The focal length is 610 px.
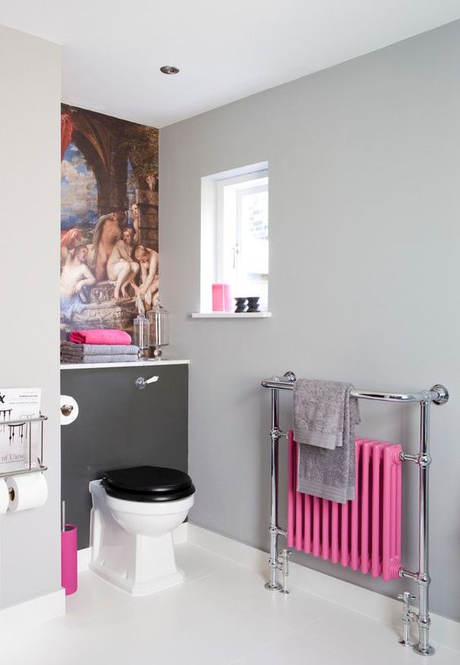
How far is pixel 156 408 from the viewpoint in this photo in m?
3.18

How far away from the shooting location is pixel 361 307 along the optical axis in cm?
254

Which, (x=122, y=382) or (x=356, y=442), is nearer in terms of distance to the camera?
(x=356, y=442)

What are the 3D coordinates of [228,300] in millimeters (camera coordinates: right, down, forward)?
(-6, -169, 3234)

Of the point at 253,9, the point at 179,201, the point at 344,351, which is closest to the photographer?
the point at 253,9

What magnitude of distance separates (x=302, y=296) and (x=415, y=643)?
1443 mm

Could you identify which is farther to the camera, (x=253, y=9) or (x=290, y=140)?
(x=290, y=140)

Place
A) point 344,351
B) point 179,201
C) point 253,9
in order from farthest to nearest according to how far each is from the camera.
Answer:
point 179,201 > point 344,351 > point 253,9

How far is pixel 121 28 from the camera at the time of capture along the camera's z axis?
230 centimetres

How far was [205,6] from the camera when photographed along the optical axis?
84.4 inches

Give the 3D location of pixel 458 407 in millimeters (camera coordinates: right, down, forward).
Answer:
(831, 274, 2232)

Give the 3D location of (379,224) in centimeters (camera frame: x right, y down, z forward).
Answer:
(60, -43, 247)

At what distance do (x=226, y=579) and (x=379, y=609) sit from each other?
0.73 m

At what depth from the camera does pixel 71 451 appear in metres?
2.85

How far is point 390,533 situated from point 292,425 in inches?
27.4

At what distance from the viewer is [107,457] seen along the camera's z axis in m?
2.97

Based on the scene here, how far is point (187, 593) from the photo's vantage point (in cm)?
268

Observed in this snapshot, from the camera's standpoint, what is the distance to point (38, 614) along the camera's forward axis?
240 centimetres

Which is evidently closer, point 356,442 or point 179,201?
point 356,442

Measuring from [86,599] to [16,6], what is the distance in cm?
232

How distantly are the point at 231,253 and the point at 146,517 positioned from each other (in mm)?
1469

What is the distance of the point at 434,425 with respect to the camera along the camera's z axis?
231 cm

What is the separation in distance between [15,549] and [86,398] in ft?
2.48
